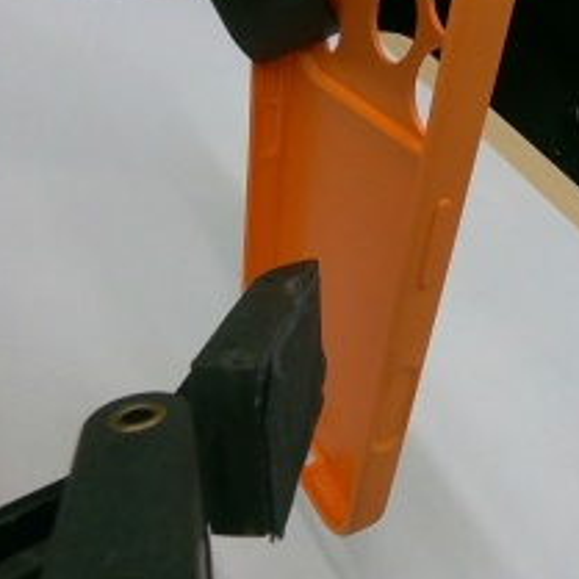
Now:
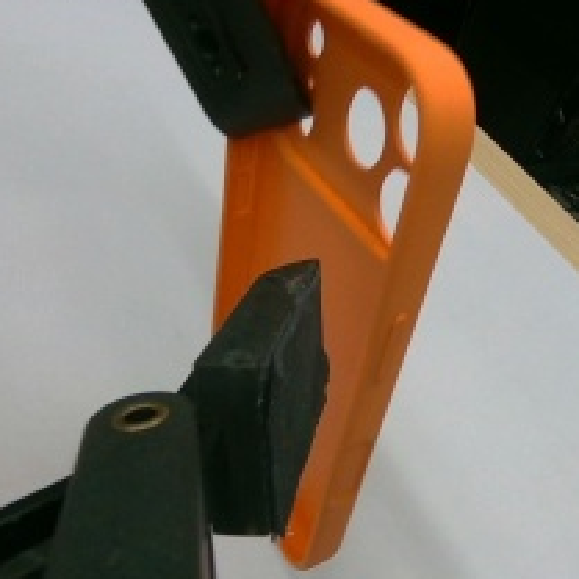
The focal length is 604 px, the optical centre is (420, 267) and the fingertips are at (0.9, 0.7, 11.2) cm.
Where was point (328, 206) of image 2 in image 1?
[358, 114]
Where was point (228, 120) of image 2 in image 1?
[251, 37]
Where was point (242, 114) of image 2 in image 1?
[266, 30]
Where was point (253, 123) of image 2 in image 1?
[278, 43]
